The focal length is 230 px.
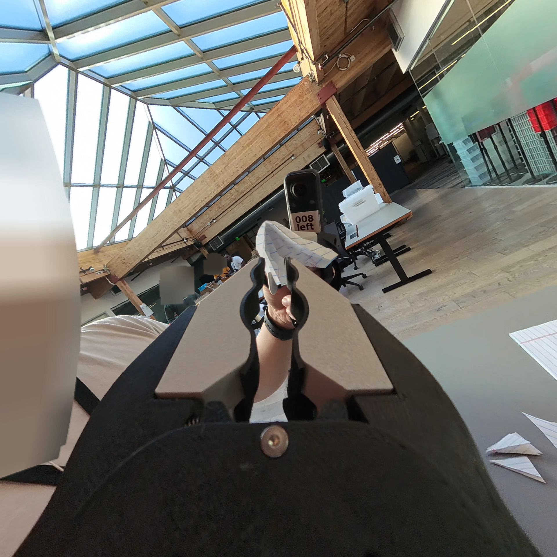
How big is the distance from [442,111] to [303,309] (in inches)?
213.87

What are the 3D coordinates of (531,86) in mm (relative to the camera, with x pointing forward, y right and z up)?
(2325, 2513, 1909)

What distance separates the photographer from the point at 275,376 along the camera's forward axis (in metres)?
0.429

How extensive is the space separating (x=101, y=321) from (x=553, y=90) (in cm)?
378.9

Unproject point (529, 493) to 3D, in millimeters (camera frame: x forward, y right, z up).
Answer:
(212, 227, -195)

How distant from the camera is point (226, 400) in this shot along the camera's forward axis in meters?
0.068

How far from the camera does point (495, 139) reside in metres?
3.393

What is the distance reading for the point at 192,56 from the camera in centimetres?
473.5

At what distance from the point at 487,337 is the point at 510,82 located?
3.722 metres

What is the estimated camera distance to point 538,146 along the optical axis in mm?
2843

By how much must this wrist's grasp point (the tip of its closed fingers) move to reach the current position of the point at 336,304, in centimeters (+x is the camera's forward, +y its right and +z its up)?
(-5.8, 2.5, -2.4)

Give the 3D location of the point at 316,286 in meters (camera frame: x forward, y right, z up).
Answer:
(0.105, 0.017, -0.004)

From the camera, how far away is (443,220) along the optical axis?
3798 millimetres

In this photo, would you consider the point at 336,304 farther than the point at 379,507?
Yes

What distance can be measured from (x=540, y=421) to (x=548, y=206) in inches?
135.35

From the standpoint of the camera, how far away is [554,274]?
1647mm

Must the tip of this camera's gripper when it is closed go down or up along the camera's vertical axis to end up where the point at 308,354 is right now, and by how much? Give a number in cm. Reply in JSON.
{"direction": "down", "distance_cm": 3.7}

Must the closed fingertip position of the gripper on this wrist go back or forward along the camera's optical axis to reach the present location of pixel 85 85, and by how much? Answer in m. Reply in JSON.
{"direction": "forward", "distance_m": 4.615}

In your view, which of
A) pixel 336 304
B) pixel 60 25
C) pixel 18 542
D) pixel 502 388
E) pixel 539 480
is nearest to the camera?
pixel 336 304

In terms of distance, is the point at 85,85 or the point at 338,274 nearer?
the point at 338,274

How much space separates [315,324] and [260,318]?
7.888ft

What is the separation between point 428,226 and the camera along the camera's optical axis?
396.6cm

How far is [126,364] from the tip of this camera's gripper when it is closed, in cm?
31.9

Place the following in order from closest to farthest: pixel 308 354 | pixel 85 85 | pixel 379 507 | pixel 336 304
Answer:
pixel 379 507 < pixel 308 354 < pixel 336 304 < pixel 85 85

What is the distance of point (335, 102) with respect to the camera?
4.435 metres

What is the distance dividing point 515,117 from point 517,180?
959mm
